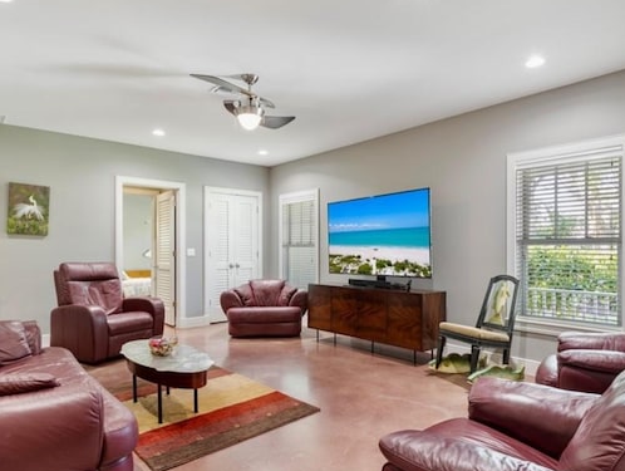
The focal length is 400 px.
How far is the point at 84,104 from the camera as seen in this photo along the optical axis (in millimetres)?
4254

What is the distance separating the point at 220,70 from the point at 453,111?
252 centimetres

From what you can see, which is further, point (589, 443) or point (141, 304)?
point (141, 304)

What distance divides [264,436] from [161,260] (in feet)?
15.7

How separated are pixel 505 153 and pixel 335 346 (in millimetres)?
3004

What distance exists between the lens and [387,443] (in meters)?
1.25

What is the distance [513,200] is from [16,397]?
4165 millimetres

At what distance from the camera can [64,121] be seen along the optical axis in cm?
481

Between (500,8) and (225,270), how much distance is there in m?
5.40

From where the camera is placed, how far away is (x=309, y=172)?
6.58 metres

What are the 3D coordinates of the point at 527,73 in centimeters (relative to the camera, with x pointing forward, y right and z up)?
(345, 184, 138)

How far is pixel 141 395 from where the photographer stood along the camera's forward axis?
3.35m

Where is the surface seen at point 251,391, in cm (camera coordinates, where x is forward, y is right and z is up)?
(343, -52, -134)

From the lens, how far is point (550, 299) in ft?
12.6

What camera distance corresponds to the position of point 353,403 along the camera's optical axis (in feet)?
10.5

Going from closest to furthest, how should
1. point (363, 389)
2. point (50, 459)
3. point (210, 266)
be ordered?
point (50, 459) → point (363, 389) → point (210, 266)

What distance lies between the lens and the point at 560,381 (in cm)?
242

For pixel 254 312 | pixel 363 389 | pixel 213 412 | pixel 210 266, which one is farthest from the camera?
pixel 210 266

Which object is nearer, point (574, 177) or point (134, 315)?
point (574, 177)

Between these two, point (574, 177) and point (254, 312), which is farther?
point (254, 312)

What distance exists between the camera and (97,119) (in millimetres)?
4760

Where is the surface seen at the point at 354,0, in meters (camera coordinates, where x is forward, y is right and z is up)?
(2.47, 0.26, 1.42)

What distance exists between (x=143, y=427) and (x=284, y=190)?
4.86 meters
